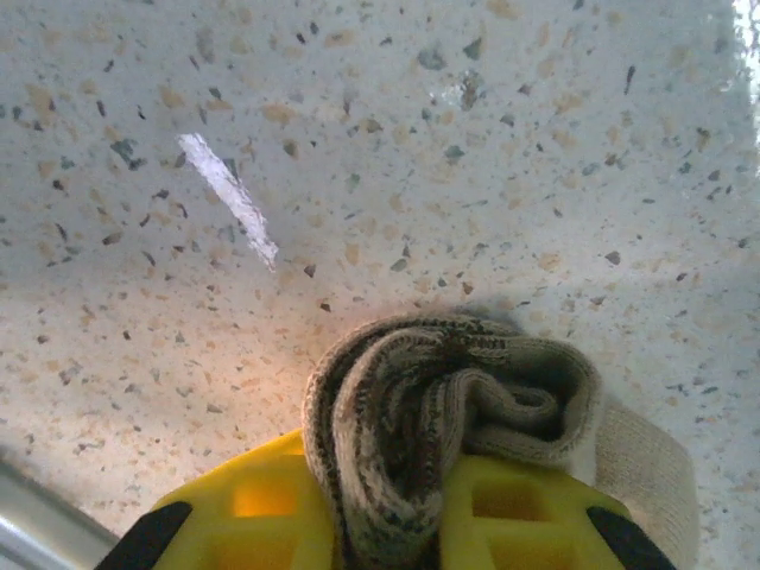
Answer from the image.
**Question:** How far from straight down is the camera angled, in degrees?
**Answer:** 30

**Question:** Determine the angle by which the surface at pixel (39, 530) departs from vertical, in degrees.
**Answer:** 90

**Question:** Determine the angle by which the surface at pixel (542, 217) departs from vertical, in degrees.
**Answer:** 90

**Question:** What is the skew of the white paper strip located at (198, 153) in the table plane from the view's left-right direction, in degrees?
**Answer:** 62

